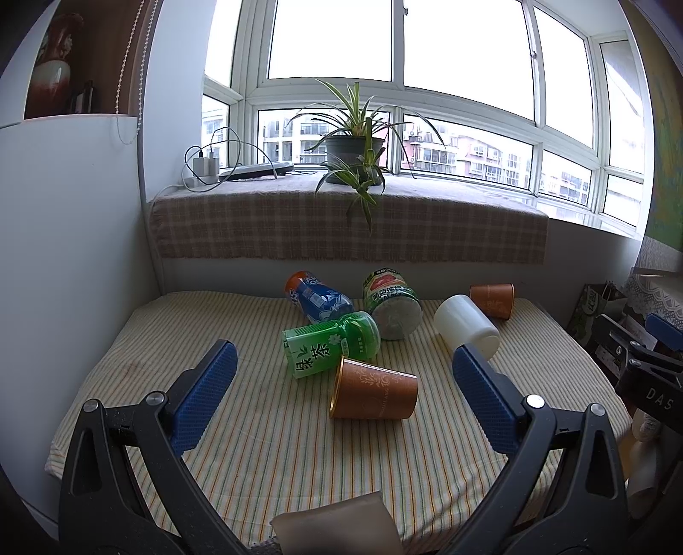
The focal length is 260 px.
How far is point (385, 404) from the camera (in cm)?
23.5
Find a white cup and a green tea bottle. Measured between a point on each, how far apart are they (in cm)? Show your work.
White cup: at (468, 327), depth ≈ 32.4 cm
Green tea bottle: at (331, 346), depth ≈ 30.6 cm
Difference in the image plane ≈ 18.5 cm
Depth difference = 32.4 - 30.6 = 1.8 cm
Total distance = √(difference in the image plane² + depth difference²) = √(18.5² + 1.8²) = 18.6 cm
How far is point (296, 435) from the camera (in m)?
0.237
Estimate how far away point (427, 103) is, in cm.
104.2
